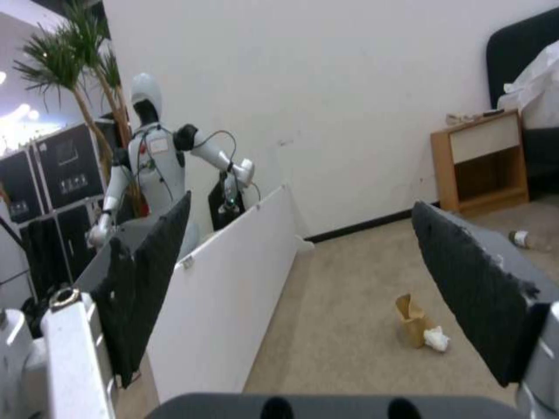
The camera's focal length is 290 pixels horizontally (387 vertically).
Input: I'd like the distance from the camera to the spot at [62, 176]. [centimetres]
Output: 283.4 centimetres
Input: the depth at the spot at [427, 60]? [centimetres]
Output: 196.0 centimetres
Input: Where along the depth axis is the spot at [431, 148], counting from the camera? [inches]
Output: 79.7 inches
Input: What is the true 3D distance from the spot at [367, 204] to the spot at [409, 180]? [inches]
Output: 12.9 inches
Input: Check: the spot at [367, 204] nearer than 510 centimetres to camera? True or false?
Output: True
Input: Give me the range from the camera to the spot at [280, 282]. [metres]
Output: 1.566 metres
